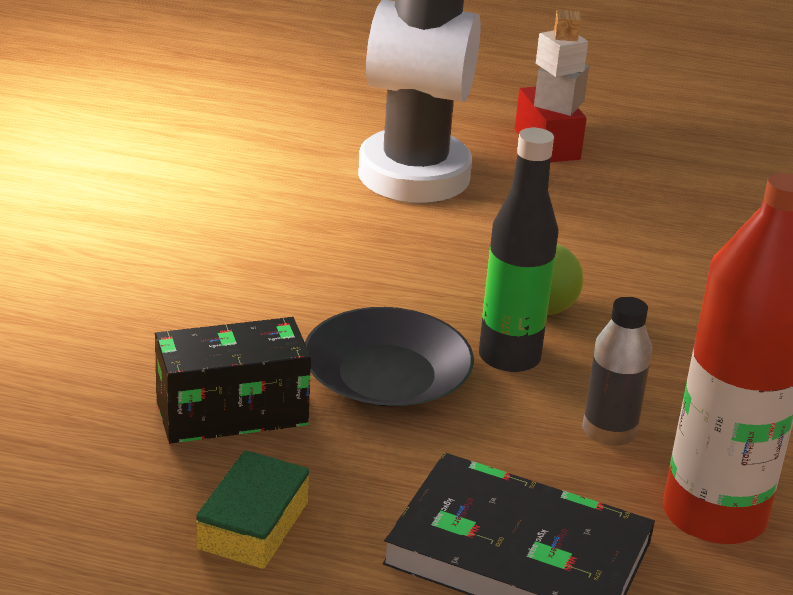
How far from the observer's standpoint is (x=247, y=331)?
1.362 meters

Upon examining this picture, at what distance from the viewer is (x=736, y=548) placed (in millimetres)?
1276

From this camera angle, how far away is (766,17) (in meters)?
2.244

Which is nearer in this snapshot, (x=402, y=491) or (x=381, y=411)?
(x=402, y=491)

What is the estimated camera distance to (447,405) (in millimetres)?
1416

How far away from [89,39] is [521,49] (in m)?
0.568

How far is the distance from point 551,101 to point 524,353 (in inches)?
17.87

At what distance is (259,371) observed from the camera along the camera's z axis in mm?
1329

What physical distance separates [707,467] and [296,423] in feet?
1.171

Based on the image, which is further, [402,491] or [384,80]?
[384,80]

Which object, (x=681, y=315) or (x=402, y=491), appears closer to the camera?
(x=402, y=491)

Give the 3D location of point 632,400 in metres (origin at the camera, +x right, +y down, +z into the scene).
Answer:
(0.204, 0.089, 1.357)

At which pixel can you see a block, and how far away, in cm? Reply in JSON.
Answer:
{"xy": [561, 55], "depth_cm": 177.2}

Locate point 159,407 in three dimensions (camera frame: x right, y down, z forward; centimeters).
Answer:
(-20.8, 9.6, 137.7)

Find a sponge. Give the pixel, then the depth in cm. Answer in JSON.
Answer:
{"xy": [253, 509], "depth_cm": 122.5}

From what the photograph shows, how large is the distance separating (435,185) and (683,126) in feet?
1.274

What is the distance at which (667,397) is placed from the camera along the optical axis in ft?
4.749

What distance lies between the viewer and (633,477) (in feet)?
4.414

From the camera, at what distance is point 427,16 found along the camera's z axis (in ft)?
5.373
